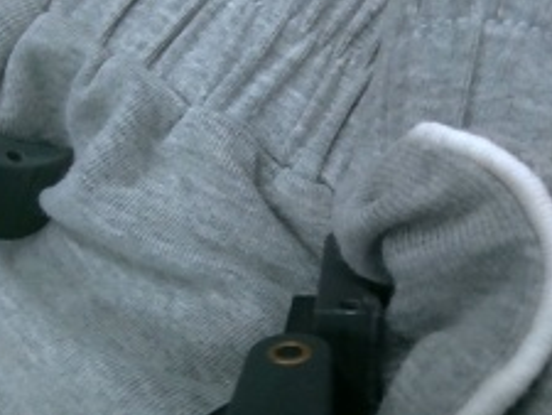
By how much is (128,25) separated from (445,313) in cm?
8.0

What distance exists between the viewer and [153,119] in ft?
0.335

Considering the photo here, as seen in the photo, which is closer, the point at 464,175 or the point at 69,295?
the point at 464,175

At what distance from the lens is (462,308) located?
6.5 centimetres

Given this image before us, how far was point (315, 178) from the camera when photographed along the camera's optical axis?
9.8cm

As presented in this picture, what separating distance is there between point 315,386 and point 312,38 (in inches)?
2.69

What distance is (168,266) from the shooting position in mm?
94

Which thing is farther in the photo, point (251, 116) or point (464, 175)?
point (251, 116)

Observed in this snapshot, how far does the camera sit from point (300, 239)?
9.6cm

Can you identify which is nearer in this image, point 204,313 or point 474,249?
point 474,249

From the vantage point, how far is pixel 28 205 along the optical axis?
0.101 metres

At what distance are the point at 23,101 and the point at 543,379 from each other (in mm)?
100

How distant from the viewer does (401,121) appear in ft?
0.257

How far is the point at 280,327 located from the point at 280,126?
0.037 m

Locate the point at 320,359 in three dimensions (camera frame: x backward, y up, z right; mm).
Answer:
(-69, -20, 6)

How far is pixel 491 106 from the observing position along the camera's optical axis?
0.237 feet

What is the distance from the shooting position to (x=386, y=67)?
0.273 feet

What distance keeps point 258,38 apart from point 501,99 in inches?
1.98

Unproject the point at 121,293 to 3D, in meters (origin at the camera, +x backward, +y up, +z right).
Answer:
(-0.096, -0.015, -0.026)

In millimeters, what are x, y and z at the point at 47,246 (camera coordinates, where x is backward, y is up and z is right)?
(-104, -7, -40)
